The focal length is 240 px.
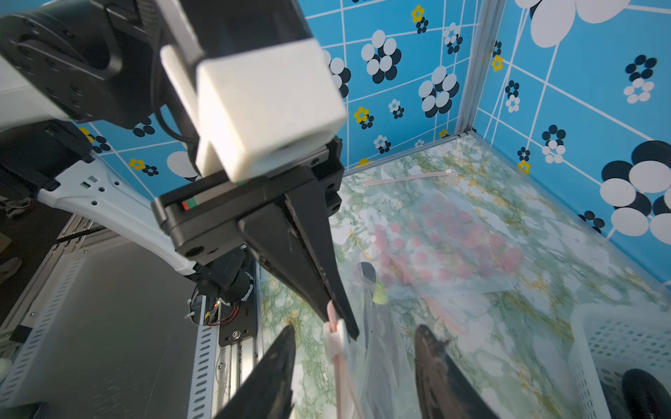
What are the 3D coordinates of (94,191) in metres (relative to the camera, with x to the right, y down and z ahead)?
(-0.332, -0.017, 0.305)

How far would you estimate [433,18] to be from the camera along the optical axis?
1.837 ft

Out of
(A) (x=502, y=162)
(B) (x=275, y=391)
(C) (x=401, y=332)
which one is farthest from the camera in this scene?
(A) (x=502, y=162)

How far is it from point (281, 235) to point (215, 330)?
1.545 feet

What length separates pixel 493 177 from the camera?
64.9cm

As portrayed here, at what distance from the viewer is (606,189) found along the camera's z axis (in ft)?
1.536

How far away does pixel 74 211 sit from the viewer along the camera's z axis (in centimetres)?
30.3

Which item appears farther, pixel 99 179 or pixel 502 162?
pixel 502 162

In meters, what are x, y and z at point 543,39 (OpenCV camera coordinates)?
(0.416, -0.331, 0.500)

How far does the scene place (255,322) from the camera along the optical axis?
1.503 ft

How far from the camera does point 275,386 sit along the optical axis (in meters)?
0.070

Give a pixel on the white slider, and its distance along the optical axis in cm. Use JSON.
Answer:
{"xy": [334, 339], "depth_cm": 12.0}

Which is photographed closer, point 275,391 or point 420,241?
point 275,391

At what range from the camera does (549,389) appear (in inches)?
13.98

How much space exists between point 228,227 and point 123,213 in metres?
0.330

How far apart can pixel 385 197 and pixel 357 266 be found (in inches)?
8.21

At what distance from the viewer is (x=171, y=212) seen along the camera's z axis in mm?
107

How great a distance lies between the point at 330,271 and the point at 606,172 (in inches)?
24.62
